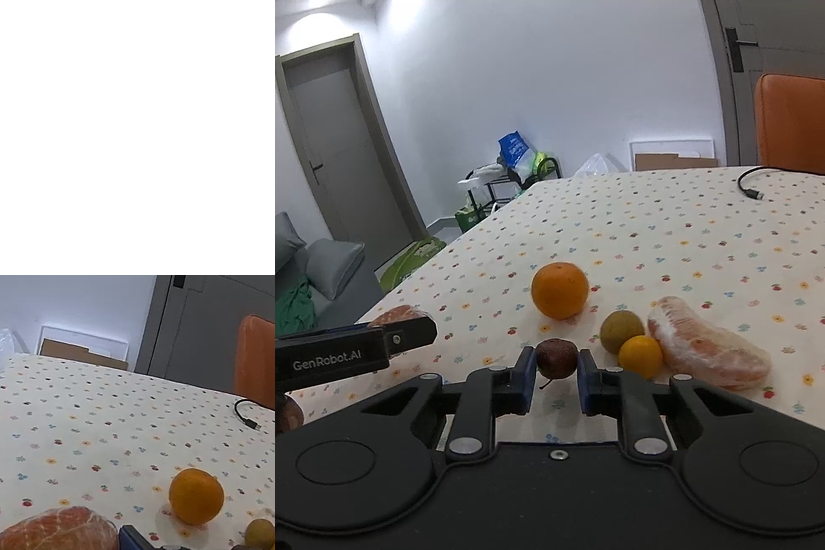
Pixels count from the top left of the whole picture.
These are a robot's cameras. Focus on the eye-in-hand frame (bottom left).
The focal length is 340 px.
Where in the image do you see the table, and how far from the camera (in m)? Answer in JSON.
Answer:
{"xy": [84, 423], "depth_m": 0.339}

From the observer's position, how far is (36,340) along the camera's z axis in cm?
169.4

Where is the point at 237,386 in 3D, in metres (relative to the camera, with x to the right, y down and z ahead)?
(0.193, -0.052, 0.623)

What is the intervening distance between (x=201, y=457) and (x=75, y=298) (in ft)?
4.856

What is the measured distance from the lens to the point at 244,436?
1.406 feet

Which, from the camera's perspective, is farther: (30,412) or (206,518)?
(30,412)

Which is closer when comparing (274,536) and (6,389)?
(274,536)

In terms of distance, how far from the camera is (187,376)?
5.914 feet

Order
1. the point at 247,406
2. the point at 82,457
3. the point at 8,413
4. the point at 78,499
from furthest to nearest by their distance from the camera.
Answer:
the point at 247,406 → the point at 8,413 → the point at 82,457 → the point at 78,499

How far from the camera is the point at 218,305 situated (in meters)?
1.663

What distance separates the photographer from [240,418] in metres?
0.499

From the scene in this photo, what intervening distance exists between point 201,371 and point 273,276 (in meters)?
0.689

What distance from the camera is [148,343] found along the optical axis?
67.85 inches

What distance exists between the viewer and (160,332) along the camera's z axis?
1707mm

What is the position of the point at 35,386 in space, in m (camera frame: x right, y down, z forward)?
(-0.122, -0.032, 0.391)

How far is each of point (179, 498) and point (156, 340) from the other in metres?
1.553

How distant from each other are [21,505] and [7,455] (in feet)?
0.198

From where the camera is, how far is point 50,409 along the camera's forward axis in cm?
34.4
